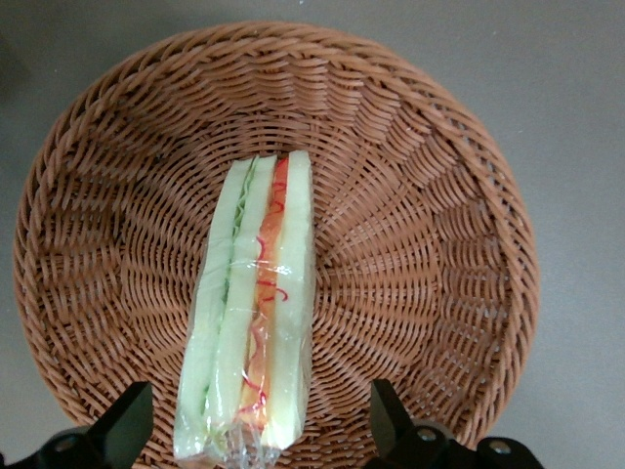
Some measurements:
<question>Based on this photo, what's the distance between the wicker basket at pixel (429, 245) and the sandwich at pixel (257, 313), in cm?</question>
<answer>approximately 13 centimeters</answer>
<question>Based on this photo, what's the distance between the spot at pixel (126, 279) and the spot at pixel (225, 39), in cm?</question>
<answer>approximately 17 centimeters</answer>
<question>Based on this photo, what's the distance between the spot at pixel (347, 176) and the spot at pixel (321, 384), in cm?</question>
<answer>approximately 14 centimeters</answer>
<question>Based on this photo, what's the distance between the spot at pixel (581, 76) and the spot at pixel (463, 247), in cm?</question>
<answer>approximately 13 centimeters</answer>
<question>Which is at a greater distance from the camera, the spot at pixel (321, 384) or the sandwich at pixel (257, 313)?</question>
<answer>the spot at pixel (321, 384)</answer>
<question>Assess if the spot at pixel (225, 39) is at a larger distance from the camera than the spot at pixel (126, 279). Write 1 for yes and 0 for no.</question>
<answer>0</answer>
